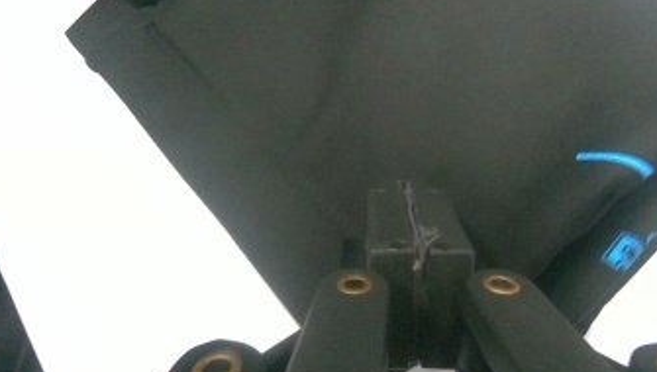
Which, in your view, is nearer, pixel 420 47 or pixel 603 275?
pixel 603 275

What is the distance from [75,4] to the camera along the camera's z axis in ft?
0.678

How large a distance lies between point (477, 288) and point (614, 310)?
5.3 cm

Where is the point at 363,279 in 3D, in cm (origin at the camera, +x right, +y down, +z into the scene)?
(0.6, 1.6, 7.3)

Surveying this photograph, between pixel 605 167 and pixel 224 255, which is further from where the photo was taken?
pixel 224 255

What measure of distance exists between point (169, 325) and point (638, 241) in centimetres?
13.1

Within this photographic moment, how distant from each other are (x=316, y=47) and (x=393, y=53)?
0.095 feet

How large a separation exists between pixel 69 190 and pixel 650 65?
20.3 centimetres

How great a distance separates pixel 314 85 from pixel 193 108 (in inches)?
1.82

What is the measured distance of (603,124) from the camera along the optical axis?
0.117m

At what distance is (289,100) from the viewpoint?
0.503 ft

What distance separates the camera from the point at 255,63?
0.165m

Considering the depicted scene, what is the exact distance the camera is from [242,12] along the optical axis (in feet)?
0.575

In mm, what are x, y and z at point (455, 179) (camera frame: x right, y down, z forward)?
(38, -2, 125)

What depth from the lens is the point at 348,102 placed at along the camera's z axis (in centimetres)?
14.9

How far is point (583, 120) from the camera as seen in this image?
0.397 ft

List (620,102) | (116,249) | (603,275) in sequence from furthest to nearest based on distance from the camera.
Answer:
1. (116,249)
2. (620,102)
3. (603,275)

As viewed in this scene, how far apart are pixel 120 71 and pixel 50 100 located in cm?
3.3

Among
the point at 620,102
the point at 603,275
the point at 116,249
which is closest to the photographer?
the point at 603,275

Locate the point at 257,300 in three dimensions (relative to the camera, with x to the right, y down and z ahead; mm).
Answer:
(-20, 33, 124)

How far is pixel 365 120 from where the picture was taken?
144 mm

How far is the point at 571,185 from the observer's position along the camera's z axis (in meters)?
0.106

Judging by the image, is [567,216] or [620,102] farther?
[620,102]
